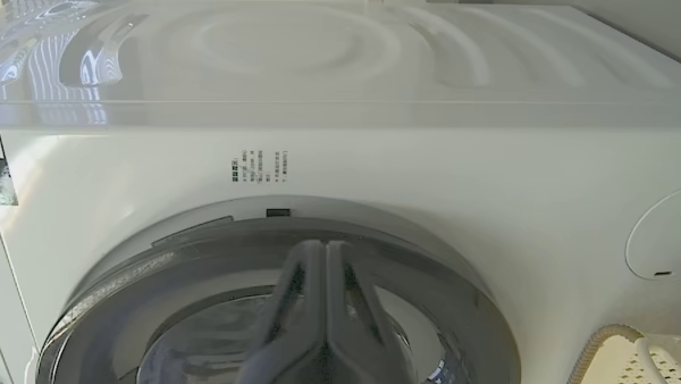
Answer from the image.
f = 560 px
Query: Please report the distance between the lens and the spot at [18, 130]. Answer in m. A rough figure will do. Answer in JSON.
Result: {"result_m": 0.39}
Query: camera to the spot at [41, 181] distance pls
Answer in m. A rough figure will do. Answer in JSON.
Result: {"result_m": 0.42}
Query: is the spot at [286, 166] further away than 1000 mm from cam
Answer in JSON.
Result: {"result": false}
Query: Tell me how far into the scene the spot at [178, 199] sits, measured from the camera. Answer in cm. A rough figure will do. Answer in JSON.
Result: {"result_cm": 43}
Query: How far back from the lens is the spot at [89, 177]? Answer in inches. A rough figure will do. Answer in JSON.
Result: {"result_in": 17}
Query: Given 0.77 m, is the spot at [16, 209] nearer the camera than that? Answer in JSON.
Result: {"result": true}
